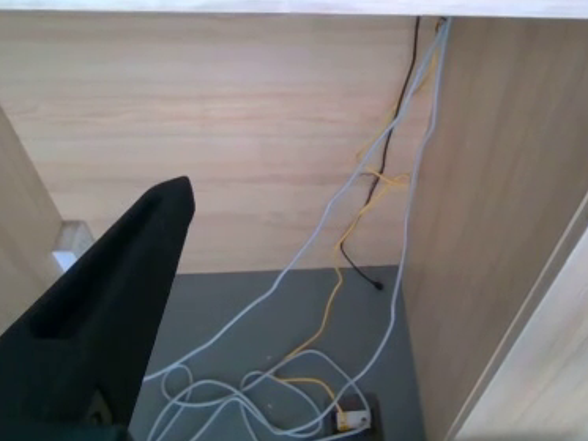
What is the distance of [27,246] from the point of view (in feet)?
3.355

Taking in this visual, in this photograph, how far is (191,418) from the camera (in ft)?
3.625

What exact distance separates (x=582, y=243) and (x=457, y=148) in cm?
35.7

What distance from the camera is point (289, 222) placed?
1.181 metres

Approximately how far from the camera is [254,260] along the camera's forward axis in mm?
1289

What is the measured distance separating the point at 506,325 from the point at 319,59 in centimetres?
52.1

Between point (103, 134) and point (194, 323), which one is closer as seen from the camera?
point (103, 134)

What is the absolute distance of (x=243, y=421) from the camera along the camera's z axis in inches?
42.93

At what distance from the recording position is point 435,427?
96.7 centimetres

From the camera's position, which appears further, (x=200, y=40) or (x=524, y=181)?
(x=200, y=40)

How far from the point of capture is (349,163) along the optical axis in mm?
1040

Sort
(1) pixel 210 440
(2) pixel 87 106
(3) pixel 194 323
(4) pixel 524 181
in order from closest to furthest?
(4) pixel 524 181 < (2) pixel 87 106 < (1) pixel 210 440 < (3) pixel 194 323

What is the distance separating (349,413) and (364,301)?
0.872 feet

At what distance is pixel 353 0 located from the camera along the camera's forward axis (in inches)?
8.08

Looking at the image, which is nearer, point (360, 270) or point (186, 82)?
point (186, 82)

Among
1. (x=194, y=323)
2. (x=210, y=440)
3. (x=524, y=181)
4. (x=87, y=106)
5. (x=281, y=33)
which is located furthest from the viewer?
(x=194, y=323)

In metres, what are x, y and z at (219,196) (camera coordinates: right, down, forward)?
(-0.151, -0.052, 1.115)

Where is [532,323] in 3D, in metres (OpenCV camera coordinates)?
(0.270, 0.117, 0.560)

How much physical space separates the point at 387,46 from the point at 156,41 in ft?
1.218

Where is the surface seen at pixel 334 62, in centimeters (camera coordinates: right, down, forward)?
(7.1, -26.8, 86.9)

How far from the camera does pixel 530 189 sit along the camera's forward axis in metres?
0.542

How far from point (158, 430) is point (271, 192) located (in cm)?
53.6

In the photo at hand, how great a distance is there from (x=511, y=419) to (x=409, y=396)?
1.111ft
